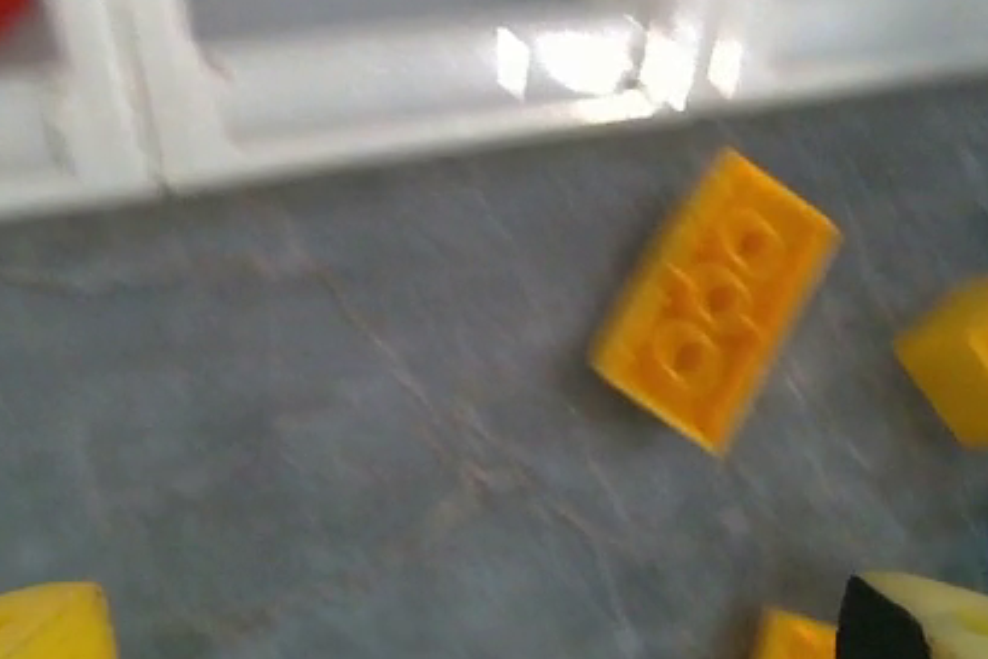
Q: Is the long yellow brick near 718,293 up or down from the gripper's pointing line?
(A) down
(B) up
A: A
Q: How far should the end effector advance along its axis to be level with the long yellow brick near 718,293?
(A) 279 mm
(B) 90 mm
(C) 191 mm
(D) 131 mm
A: D
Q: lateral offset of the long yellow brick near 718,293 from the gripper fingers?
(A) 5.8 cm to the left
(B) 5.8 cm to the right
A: B
